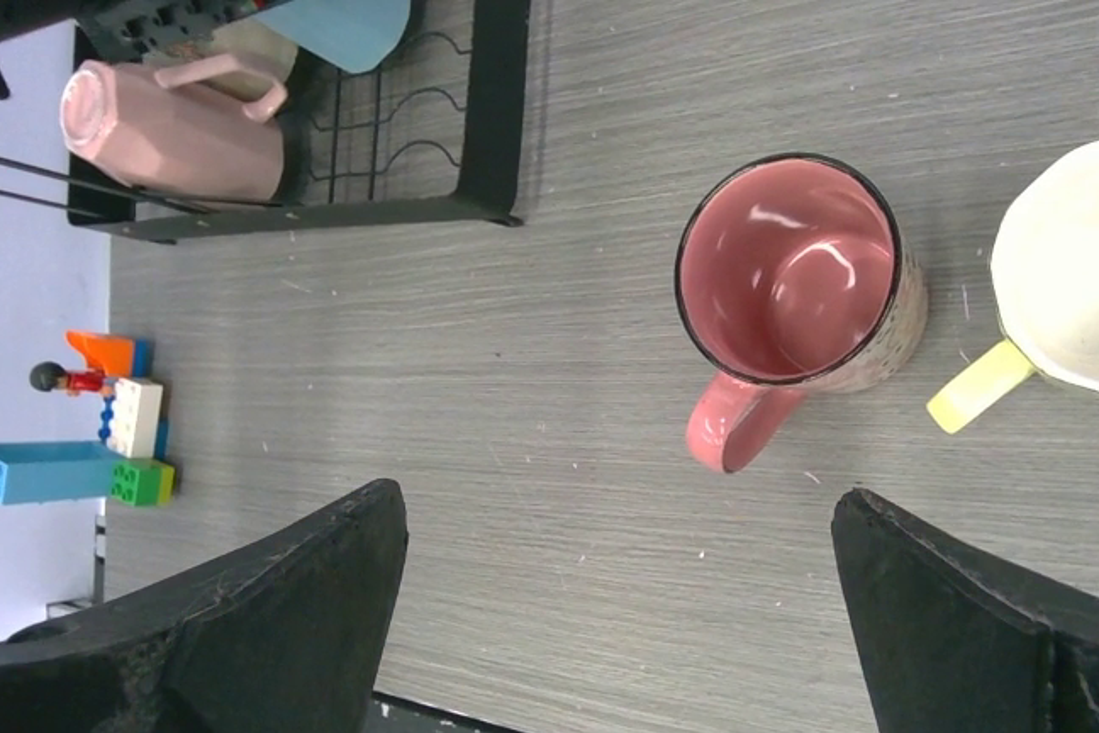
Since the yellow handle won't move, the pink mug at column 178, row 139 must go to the right in the image to meet it.
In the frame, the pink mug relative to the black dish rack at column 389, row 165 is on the left.
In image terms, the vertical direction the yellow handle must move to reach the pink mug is up.
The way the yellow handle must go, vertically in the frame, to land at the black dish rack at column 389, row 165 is up.
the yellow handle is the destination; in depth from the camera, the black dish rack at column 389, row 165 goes closer
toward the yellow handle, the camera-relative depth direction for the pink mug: closer
